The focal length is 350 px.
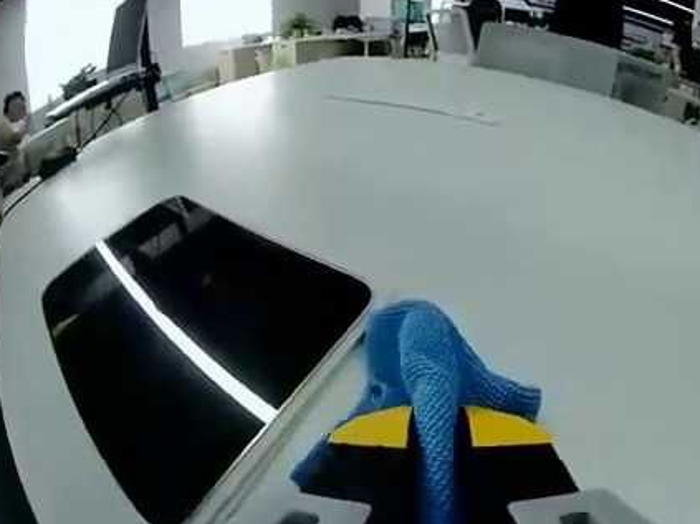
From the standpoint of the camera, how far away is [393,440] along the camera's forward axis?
84 millimetres

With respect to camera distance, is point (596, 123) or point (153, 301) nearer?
point (153, 301)

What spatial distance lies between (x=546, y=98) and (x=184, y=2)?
4.924 m

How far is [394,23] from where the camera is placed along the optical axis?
351.8cm

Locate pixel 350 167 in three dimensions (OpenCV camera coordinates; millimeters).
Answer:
(-2, -84, 305)

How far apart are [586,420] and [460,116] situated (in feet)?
1.399

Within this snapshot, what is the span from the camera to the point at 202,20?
3.623 meters

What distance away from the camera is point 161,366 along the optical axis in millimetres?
145

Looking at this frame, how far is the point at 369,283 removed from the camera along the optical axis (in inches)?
6.99

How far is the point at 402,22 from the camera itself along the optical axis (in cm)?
338.8

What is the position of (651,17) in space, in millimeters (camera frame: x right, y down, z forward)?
(4271, -3815, 2766)

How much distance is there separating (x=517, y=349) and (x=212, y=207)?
0.794 feet

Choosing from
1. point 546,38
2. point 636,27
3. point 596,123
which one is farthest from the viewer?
point 636,27

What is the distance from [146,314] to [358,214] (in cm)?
15.5

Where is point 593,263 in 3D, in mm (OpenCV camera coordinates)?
(150, 2, 180)

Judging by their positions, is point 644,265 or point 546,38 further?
point 546,38

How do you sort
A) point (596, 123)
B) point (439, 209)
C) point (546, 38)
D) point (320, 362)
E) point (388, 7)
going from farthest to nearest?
point (388, 7) > point (546, 38) > point (596, 123) > point (439, 209) > point (320, 362)

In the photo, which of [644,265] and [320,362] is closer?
[320,362]

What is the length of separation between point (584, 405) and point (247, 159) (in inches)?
13.91

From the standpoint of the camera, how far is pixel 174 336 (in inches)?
6.30

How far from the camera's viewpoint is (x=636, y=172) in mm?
292

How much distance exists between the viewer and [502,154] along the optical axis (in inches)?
12.60

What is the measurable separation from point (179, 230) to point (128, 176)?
0.215m
